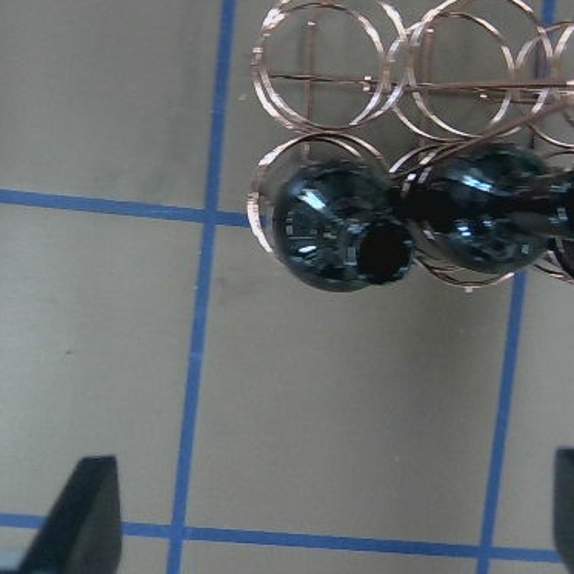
Question: Specify the displacement of the fingertips to the bottles at (x=483, y=213), resolved along the gripper's left-right, up-down and forward-back axes. Give it in inches. A rough figure will do.
Answer: right: 4, then up: 1, then forward: 8

